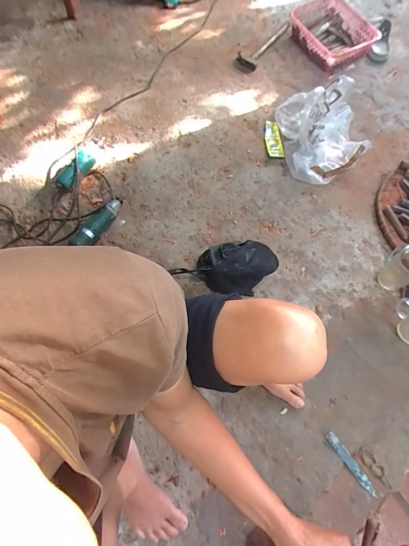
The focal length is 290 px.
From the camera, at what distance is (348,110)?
918 mm

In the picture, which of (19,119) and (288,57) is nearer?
(19,119)

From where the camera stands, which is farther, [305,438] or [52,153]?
[52,153]

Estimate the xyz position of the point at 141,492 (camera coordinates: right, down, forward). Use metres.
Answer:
(-0.119, 0.415, 0.546)

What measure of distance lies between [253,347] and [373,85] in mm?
1216

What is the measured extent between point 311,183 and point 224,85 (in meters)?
0.50

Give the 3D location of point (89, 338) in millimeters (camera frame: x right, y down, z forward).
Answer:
(-73, 41, 181)

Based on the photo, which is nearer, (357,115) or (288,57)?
(357,115)

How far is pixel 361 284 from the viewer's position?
78.2 cm

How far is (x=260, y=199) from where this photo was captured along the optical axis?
2.910ft

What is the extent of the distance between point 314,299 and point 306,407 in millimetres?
271

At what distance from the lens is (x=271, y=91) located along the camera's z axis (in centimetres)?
105.9

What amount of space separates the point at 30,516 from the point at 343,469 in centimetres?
71.2

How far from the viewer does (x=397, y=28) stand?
1.16 metres

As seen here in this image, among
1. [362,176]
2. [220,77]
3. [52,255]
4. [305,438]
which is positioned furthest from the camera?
[220,77]

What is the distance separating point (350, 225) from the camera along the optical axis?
860mm

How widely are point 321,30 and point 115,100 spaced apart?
32.81 inches

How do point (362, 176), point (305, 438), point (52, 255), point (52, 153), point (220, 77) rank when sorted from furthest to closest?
point (220, 77) → point (362, 176) → point (52, 153) → point (305, 438) → point (52, 255)

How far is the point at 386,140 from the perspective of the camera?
989 mm

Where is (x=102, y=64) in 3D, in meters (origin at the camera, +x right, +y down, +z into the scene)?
(-0.329, -0.673, 0.929)

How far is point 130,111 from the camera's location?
0.93 meters

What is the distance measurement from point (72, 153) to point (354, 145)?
2.844 feet

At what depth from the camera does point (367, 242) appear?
32.94 inches
